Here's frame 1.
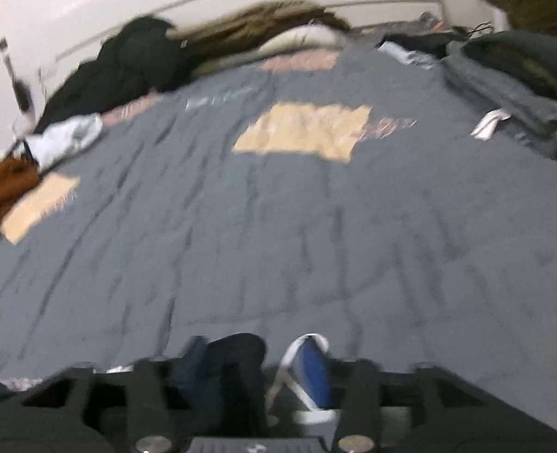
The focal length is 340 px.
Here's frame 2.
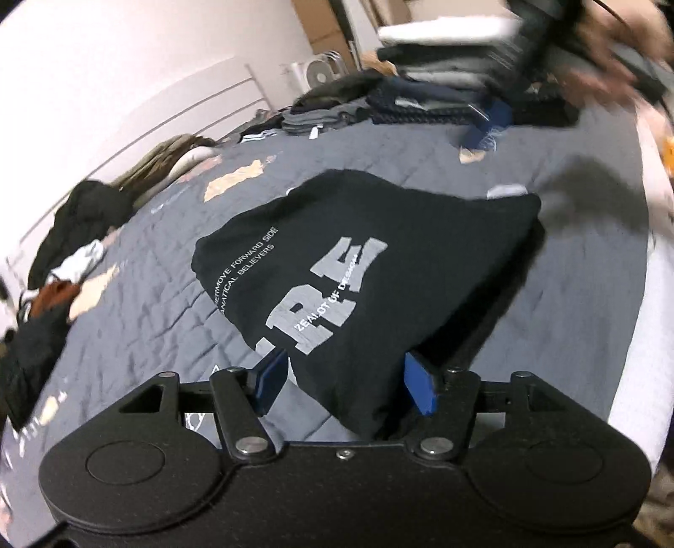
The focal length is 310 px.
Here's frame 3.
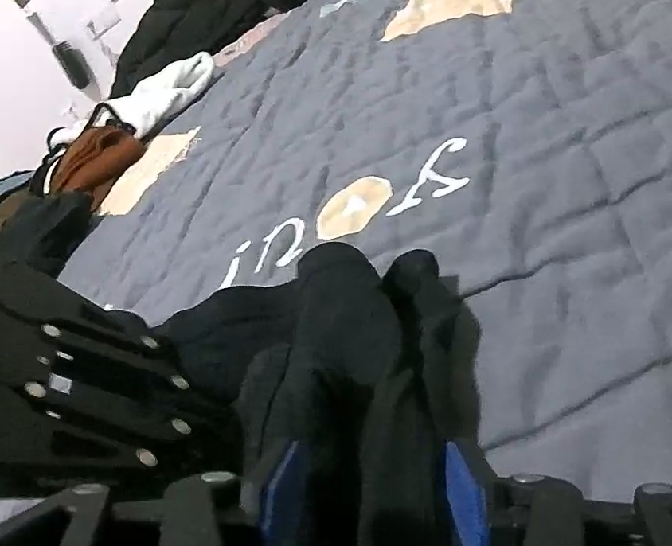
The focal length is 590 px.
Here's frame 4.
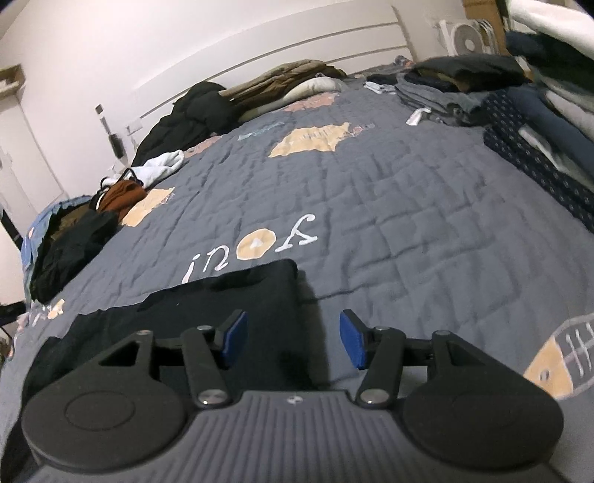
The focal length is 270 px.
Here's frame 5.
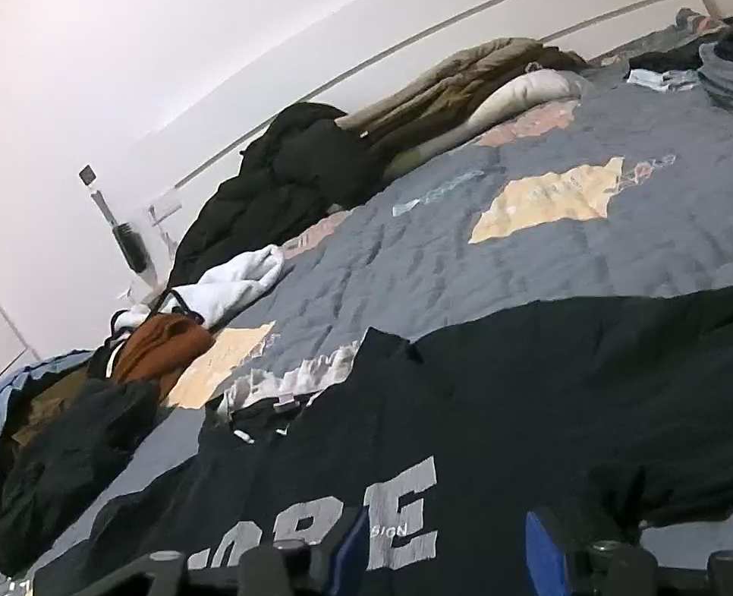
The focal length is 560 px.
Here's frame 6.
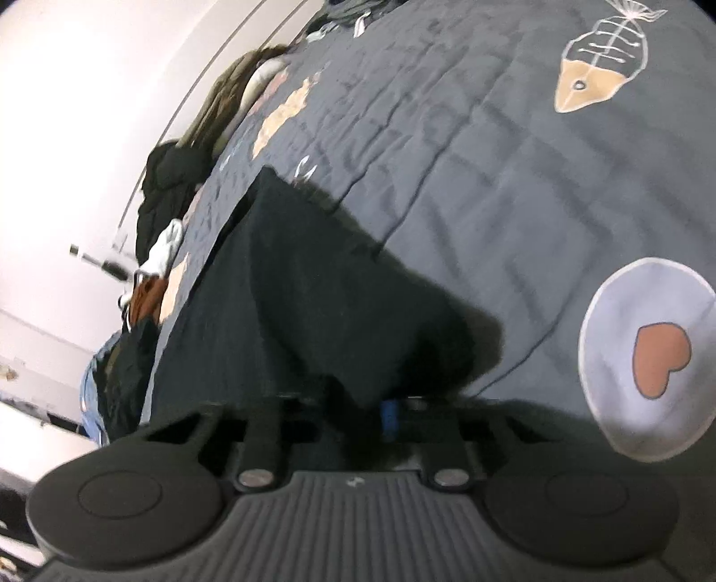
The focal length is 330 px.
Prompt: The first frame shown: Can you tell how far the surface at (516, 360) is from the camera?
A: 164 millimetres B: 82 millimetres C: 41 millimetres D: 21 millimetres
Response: A

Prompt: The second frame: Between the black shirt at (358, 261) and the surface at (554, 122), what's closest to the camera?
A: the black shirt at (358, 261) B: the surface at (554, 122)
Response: A

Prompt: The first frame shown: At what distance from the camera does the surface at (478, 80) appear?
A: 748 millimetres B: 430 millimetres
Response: B

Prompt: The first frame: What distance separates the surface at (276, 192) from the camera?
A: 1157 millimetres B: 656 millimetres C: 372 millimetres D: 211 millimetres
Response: C

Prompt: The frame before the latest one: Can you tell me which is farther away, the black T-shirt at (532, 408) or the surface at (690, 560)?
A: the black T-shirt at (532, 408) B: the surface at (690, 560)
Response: A

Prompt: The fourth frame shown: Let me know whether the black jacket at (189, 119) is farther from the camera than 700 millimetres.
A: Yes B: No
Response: A

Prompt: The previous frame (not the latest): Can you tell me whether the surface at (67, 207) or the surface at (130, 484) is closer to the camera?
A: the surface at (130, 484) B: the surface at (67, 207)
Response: A

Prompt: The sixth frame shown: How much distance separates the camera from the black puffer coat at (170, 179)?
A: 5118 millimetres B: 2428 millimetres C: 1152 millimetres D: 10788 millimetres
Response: C

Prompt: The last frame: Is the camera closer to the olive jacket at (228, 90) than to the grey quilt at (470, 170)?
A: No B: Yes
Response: A

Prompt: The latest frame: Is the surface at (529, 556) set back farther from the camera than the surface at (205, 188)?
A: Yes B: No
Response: B

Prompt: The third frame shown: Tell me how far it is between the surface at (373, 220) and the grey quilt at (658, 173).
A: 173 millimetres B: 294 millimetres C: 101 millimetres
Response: A

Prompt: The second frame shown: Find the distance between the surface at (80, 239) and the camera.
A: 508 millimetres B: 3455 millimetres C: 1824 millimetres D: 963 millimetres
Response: D

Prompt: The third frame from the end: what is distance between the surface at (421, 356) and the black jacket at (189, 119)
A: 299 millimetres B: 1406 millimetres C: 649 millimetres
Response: B

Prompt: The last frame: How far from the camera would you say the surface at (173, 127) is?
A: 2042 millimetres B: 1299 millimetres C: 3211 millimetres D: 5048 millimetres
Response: B

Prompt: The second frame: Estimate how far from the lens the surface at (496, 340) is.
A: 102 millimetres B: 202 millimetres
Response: B

